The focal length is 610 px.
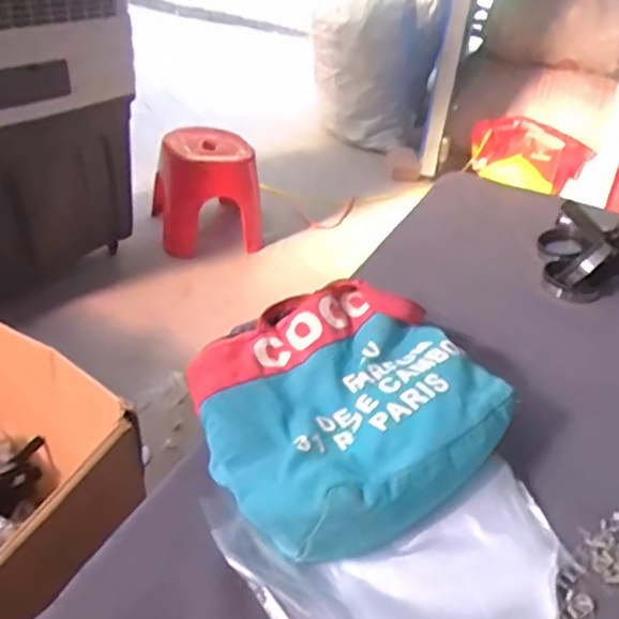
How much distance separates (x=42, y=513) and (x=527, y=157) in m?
2.05

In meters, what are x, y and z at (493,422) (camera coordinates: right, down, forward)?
(0.141, 0.087, 0.469)

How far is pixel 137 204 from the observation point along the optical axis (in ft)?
5.85

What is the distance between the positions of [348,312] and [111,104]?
104.7 cm

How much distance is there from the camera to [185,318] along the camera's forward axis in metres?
1.50

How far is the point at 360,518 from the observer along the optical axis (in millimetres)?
398

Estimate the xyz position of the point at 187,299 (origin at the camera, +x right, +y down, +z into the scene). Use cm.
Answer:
(-30.2, -2.5, 151.9)

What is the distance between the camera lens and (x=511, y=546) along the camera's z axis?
44.3 centimetres

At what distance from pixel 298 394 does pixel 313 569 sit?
0.466 ft

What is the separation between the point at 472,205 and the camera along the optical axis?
2.886 ft

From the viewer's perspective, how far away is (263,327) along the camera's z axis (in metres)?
0.56

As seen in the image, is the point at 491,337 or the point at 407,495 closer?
the point at 407,495

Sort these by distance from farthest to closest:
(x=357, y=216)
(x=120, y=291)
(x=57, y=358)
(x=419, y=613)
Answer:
1. (x=357, y=216)
2. (x=120, y=291)
3. (x=57, y=358)
4. (x=419, y=613)

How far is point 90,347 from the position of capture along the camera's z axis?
143.3 centimetres

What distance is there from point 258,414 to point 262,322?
0.10 metres

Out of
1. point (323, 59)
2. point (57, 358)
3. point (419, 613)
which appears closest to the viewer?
point (419, 613)

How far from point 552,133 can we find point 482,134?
246 mm

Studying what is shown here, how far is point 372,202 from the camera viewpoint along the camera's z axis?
1933 mm

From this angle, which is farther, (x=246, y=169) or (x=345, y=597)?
(x=246, y=169)

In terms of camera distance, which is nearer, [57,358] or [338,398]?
[338,398]

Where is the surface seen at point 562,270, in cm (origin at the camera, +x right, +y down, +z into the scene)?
(31.5, -4.9, 76.0)

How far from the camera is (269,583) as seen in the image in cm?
40.2

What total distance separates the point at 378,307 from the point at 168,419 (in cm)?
77.0
